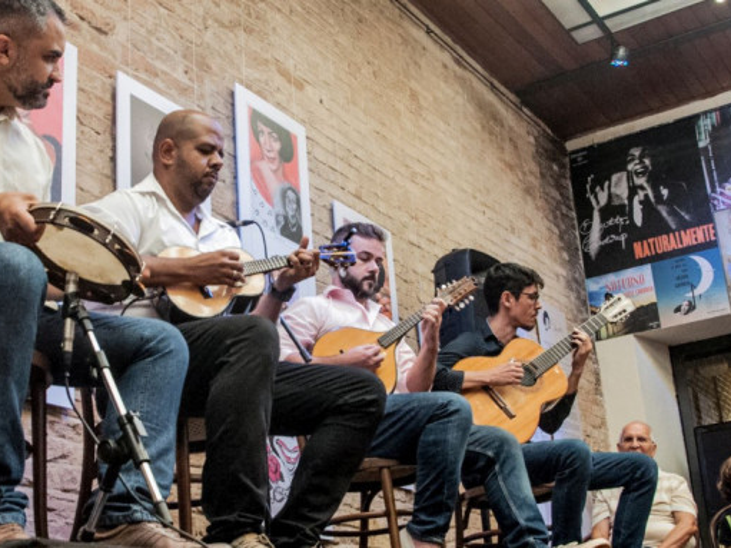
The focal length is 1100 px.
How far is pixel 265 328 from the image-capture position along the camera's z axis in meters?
2.56

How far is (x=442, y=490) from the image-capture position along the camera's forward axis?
11.2 feet

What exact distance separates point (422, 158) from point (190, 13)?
7.69 ft

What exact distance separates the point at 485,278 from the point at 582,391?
12.0 ft

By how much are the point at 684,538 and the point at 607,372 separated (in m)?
2.37

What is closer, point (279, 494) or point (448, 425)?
point (448, 425)

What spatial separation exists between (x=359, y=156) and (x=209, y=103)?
4.62 feet

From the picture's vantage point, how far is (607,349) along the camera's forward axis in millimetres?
8784

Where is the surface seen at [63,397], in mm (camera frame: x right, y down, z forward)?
(-1060, 433, 3788)

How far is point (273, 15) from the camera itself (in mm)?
5773

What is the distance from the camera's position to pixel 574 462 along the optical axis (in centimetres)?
422

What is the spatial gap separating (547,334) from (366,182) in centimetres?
229

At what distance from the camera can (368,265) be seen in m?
4.34

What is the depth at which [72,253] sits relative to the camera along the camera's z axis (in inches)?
86.2

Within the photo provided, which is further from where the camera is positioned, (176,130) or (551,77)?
(551,77)

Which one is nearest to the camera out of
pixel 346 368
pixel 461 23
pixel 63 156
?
pixel 346 368

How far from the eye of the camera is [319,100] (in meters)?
6.00

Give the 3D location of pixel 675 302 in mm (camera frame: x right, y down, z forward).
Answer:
(2342, 217, 8514)

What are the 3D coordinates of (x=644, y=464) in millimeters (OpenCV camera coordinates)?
(1167, 799, 4711)

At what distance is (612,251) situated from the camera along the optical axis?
353 inches

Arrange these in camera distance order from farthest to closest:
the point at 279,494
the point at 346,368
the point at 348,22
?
the point at 348,22 > the point at 279,494 > the point at 346,368

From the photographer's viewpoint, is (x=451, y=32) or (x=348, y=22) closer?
(x=348, y=22)

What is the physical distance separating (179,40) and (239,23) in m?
0.60
